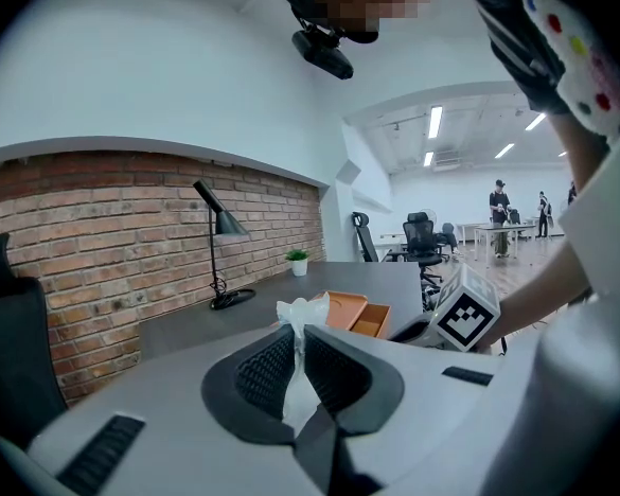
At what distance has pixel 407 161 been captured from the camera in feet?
14.71

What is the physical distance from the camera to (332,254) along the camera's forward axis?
1.57m

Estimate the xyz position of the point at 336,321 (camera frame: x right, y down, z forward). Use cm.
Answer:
(5.6, 15.4, 31.5)

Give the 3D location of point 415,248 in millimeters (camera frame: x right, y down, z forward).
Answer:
(1756, 15, 2385)

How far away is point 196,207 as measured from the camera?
2.075ft

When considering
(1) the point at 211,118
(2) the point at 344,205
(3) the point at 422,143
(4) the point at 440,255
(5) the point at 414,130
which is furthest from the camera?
(3) the point at 422,143

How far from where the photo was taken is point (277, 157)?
89.4 cm

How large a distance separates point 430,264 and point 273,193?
7.708 ft

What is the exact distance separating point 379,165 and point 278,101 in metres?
3.98

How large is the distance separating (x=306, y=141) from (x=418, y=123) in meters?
3.39

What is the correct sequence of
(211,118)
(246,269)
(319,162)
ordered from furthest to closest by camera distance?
(319,162)
(246,269)
(211,118)

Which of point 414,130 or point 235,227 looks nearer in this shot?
point 235,227

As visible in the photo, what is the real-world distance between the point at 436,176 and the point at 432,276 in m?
3.78

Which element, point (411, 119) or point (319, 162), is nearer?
point (319, 162)

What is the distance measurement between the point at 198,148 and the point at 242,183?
1.074ft

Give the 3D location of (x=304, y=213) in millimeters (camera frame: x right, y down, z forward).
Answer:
(-44, -294, 1332)

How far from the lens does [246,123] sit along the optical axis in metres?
0.70

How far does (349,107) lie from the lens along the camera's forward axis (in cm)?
125.9

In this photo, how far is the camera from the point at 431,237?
2.33m

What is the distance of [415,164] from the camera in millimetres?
4335

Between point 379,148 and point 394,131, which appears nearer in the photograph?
point 394,131

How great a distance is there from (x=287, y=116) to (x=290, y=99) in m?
0.24

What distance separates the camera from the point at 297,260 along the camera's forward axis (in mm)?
952
